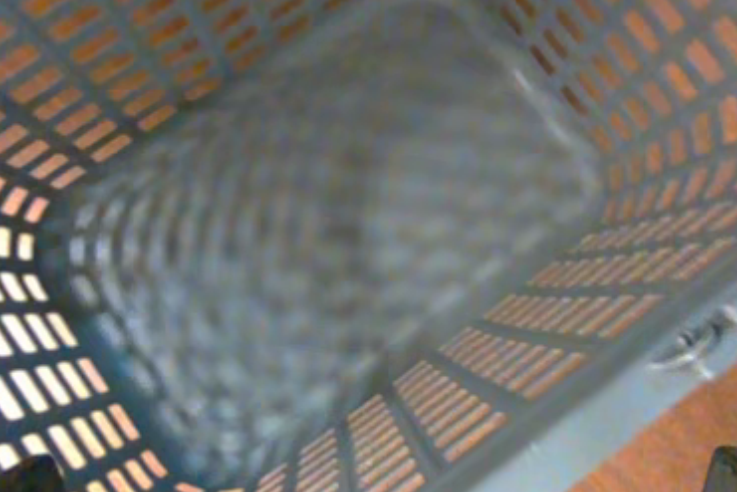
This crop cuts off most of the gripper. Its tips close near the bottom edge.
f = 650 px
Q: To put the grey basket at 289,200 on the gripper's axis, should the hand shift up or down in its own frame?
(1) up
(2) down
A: 2
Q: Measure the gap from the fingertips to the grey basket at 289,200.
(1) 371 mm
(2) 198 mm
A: 1
